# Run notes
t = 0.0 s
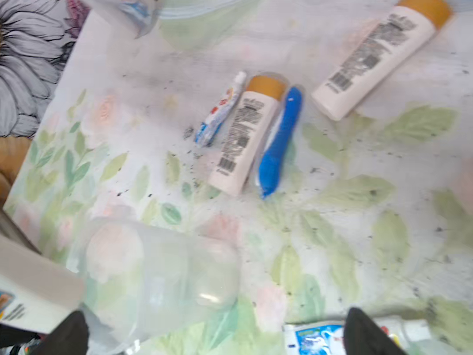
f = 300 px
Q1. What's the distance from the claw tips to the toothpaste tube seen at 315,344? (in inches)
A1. ~7.1 in

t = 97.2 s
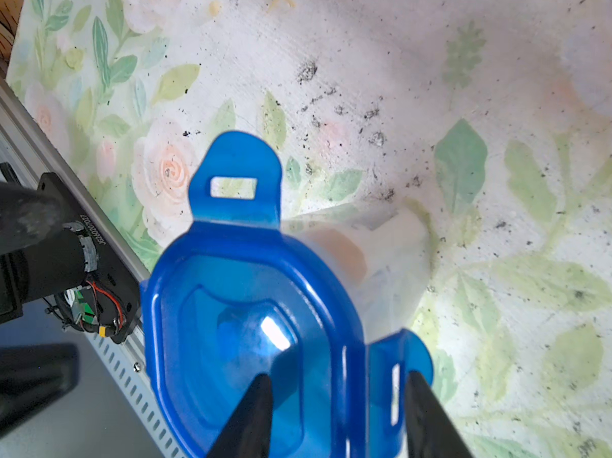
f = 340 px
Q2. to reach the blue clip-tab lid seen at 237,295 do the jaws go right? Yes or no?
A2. no

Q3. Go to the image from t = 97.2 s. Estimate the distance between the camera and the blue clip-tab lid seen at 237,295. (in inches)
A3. ~4.4 in

